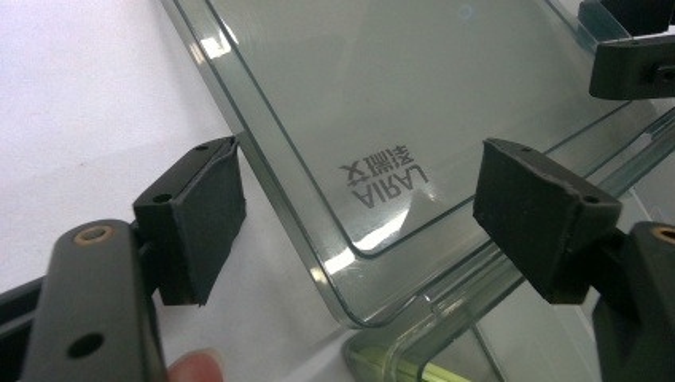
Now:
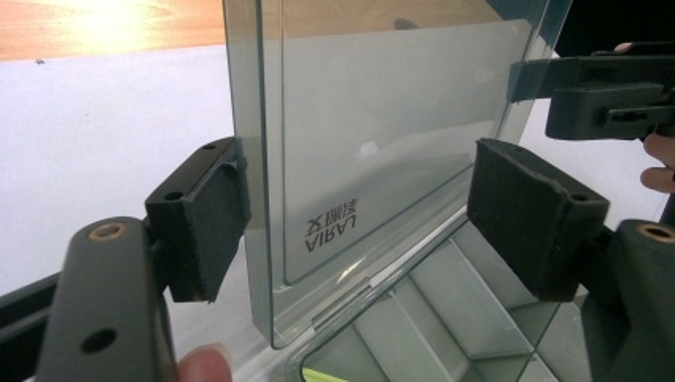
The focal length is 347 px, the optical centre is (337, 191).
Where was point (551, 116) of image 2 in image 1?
moved
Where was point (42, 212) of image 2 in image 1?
[15, 76]
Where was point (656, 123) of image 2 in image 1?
moved
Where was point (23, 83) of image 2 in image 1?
out of view
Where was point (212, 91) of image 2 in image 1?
out of view
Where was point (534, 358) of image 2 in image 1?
out of view
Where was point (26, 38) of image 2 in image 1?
out of view
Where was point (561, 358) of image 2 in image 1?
out of view
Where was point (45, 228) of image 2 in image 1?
[21, 102]
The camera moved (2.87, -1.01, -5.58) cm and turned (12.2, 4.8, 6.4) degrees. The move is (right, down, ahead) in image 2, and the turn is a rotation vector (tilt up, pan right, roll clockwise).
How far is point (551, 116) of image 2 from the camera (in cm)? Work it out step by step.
Same point in image 1: it moved, so can't triangulate
Depth ≈ 16.0 cm
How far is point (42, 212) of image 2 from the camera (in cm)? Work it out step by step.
Same point in image 1: (15, 76)
Lens distortion: small
With the camera's turn undone = (15, 76) rotated by (-12.2, -4.8, -6.4) degrees = (-37, 187)
Shift in x = -37 - 42 = -79 px
Pixels from centre = -37 - 337 = -374 px
Depth = (focal length · move right - pixels from centre · move ahead) / shift = (347 · 2.87 - (-374) · (-5.58)) / (-79) = (995.89 - 2086.92) / (-79) = -1091.03 / (-79) = 13.8 cm
